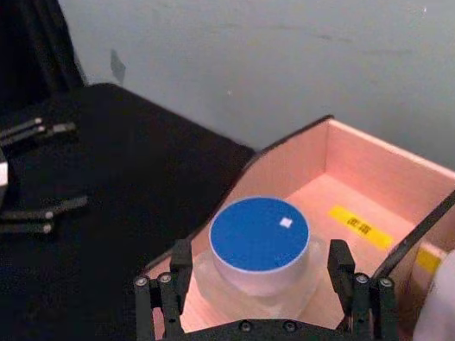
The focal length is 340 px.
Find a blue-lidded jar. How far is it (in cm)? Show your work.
Position in the image: (260, 247)
Endpoints: (259, 197), (259, 295)
Span in the image = 295 - 197 = 98 px
Real span ≈ 4.4 cm
Depth = focal length * real span / span in the image = 340 * 4.4 / 98 = 15.3 cm
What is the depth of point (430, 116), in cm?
28.8
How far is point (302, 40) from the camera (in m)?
0.347
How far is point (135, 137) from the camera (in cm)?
54.2
